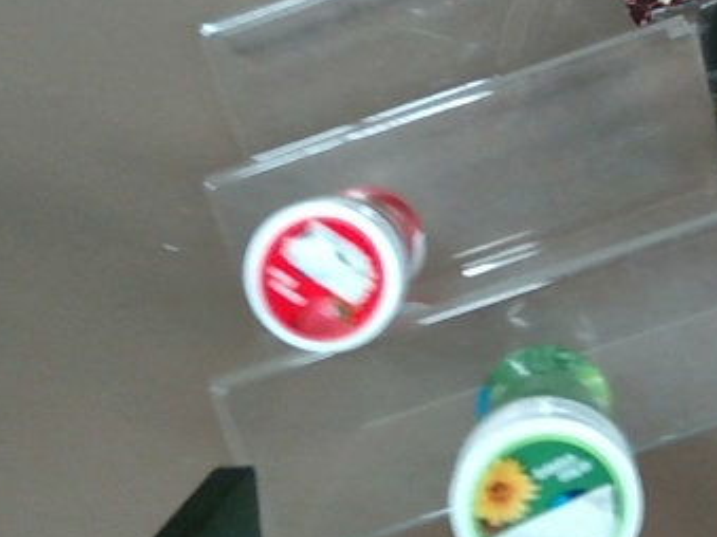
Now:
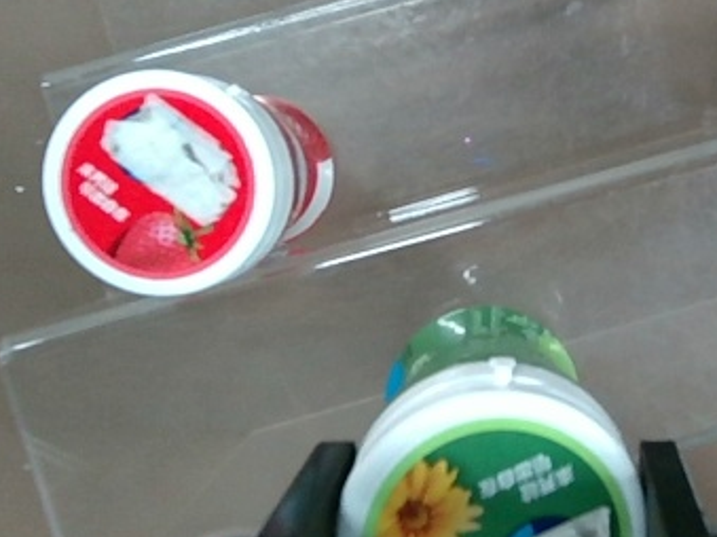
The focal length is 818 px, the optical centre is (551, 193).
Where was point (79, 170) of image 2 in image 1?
[269, 272]
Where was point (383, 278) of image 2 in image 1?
[471, 328]
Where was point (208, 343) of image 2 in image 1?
[354, 378]
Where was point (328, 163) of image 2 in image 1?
[420, 234]
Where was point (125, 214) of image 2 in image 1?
[303, 301]
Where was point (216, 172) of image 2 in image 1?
[360, 269]
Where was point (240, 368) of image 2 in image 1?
[376, 394]
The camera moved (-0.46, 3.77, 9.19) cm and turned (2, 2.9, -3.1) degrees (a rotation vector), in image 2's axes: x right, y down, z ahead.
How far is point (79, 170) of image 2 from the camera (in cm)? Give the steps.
Same point in image 1: (269, 272)
Lens distortion: small
Without the rotation = (269, 272) rotated by (-2, -2.9, 3.1) degrees = (216, 286)
Disparity in x = 216 - 79 = 137 px
Pixels from centre = 216 - 551 = -335 px
Depth = (focal length · move right - pixels from centre · move ahead) / disparity = (818 · (-0.46) - (-335) · 9.19) / 137 = (-376.28 - (-3078.65)) / 137 = 2702.37 / 137 = 19.7 cm
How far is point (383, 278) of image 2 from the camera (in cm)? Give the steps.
Same point in image 1: (471, 328)
Lens distortion: small
Without the rotation = (471, 328) rotated by (-2, -2.9, 3.1) degrees = (420, 353)
Disparity in y = 353 - 278 = 75 px
Pixels from centre = 353 - 193 = 160 px
Depth = (focal length · move down - pixels from centre · move ahead) / disparity = (818 · 3.77 - 160 · 9.19) / 75 = (3083.86 - 1470.4) / 75 = 1613.46 / 75 = 21.5 cm
